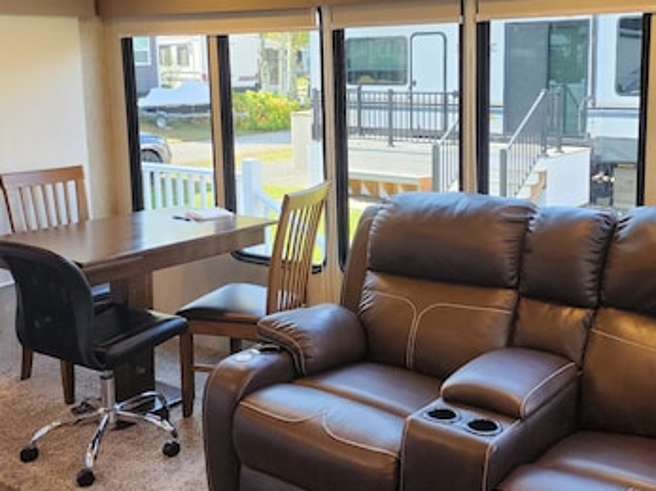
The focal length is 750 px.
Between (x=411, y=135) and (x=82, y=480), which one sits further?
(x=411, y=135)

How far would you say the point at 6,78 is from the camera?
166 inches

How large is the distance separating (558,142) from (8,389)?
306 centimetres

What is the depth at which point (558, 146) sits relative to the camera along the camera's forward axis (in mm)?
3430

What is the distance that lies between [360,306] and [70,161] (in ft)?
7.76

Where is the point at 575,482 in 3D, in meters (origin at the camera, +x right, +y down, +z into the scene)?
(0.67, 0.64, 2.08)

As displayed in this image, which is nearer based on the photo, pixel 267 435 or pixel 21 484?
pixel 267 435

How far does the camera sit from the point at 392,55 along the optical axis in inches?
149

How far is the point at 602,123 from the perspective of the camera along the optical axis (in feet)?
10.7

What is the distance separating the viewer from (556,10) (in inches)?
122

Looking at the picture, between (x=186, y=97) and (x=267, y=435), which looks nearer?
(x=267, y=435)

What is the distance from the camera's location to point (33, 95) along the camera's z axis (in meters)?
4.35

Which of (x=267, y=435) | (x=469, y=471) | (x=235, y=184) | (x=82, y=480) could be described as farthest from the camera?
(x=235, y=184)

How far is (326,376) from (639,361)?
1.09 meters

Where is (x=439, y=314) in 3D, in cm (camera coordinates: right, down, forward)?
(43, 26, 288)

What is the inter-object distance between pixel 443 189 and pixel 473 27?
83 cm

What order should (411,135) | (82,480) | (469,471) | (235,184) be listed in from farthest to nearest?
(235,184)
(411,135)
(82,480)
(469,471)

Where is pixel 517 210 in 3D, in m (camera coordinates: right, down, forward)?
(0.72, -0.13, 2.82)

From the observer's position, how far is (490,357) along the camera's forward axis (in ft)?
8.31

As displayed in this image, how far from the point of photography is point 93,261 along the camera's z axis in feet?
10.5

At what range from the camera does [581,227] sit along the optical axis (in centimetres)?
263

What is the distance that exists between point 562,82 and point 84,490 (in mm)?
2653

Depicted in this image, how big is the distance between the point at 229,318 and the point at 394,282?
91 cm
